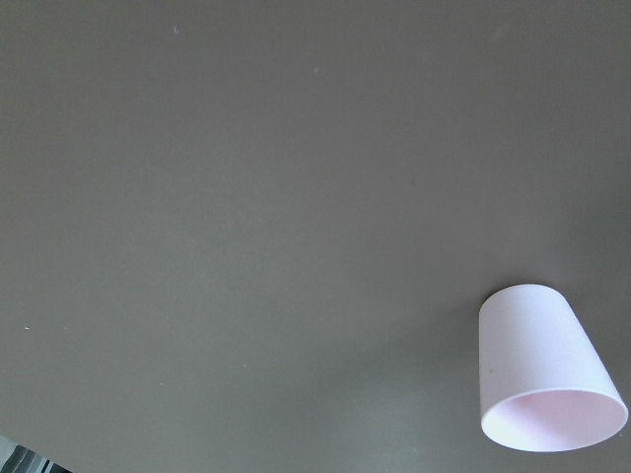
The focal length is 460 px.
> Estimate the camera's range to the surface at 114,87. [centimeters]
Approx. 24.0 cm.
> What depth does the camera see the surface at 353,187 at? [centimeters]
Approx. 26.7 cm.
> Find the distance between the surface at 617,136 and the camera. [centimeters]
Approx. 23.1 cm.
